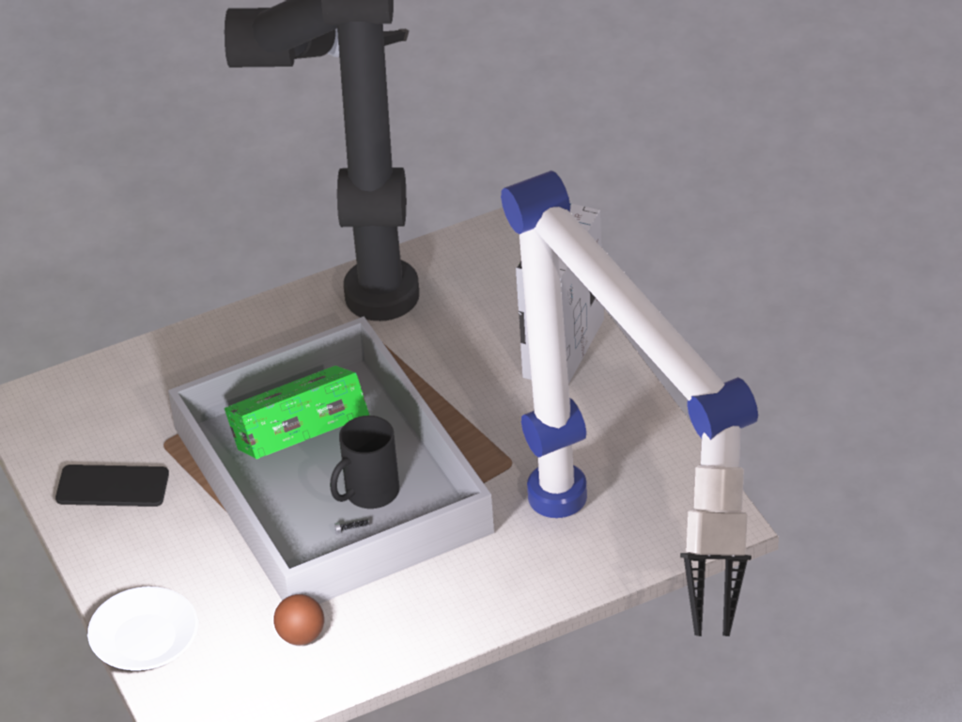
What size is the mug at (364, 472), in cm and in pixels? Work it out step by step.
Physical span ≈ 12.5 cm
Edge pixels: (364, 415), (364, 508)
Span in pixels = 508 - 415 = 93 px
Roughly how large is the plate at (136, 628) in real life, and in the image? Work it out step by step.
Physical span ≈ 14.2 cm
Edge pixels: (88, 628), (196, 628)
Span in pixels = 196 - 88 = 108 px
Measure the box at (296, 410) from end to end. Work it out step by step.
Physical span ≈ 18.6 cm
Edge pixels: (233, 435), (360, 387)
Span in pixels = sqrt((360 - 233)^2 + (435 - 387)^2) = 136 px
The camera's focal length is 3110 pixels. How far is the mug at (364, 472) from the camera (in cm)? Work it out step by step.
Distance from the camera = focal length * physical span / span in pixels = 3110 * 12.5 / 93 = 418.0 cm
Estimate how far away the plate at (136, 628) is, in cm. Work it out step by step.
Distance from the camera = focal length * physical span / span in pixels = 3110 * 14.2 / 108 = 408.9 cm
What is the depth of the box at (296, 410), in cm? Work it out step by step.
Distance from the camera = focal length * physical span / span in pixels = 3110 * 18.6 / 136 = 425.3 cm
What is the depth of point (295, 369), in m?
4.383
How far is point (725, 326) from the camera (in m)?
5.420
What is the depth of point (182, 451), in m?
4.325
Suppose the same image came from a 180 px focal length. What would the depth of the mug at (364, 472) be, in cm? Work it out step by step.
Distance from the camera = focal length * physical span / span in pixels = 180 * 12.5 / 93 = 24.2 cm
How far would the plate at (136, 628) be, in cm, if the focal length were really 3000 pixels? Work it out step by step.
Distance from the camera = focal length * physical span / span in pixels = 3000 * 14.2 / 108 = 394.4 cm
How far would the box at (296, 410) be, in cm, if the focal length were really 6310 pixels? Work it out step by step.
Distance from the camera = focal length * physical span / span in pixels = 6310 * 18.6 / 136 = 863.0 cm
